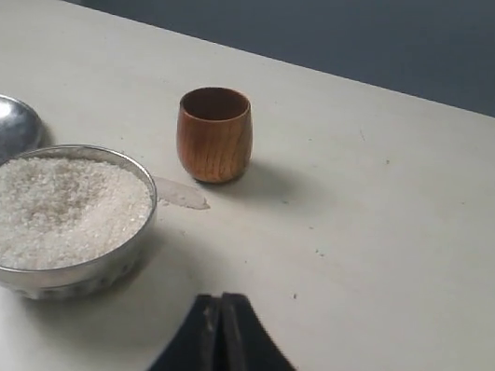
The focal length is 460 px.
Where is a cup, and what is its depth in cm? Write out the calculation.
Pixel: (213, 144)
Endpoints: (214, 88), (214, 183)
Size in pixels = 183 - 88 = 95 px
Physical size: about 9.4 cm
Distance = focal length * physical size / size in pixels = 460 * 9.4 / 95 = 45.5 cm
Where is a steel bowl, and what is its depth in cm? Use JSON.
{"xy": [83, 279], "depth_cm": 30.2}
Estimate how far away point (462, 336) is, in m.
0.346
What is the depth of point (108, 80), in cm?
61.4
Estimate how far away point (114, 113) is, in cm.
55.4
